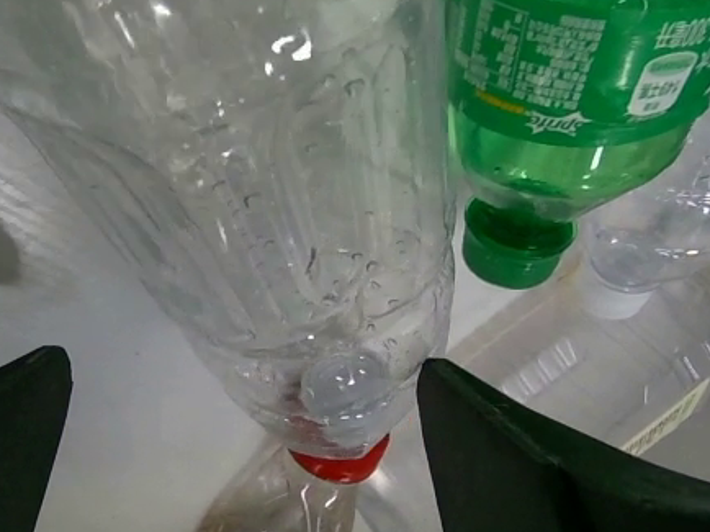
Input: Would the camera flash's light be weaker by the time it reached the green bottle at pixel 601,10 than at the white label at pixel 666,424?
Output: no
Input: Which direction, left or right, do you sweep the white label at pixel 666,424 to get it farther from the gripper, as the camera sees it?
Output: right
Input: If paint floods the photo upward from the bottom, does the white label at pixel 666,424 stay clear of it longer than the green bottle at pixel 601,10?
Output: no
